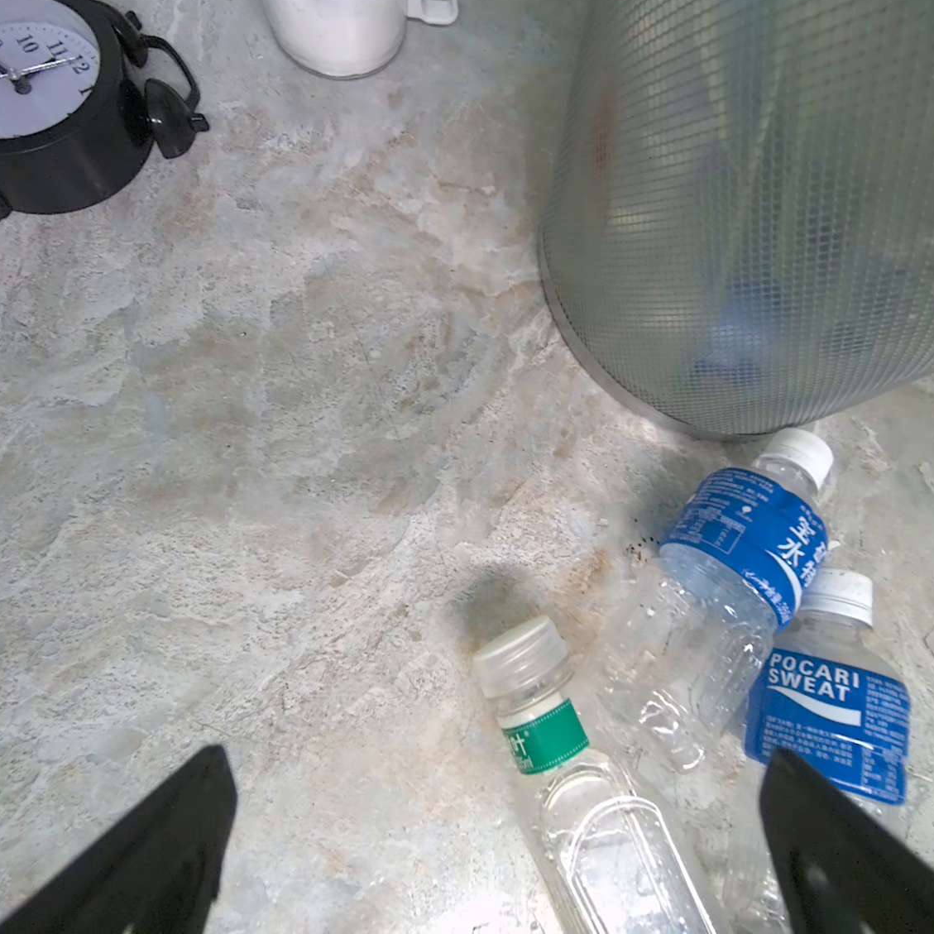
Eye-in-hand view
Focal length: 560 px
1. From the camera's point of view, which way should the gripper move to reach the black alarm clock, right or left?
left
2. Gripper shoves the black alarm clock sideways, camera view: which way does it go, left or right?
left
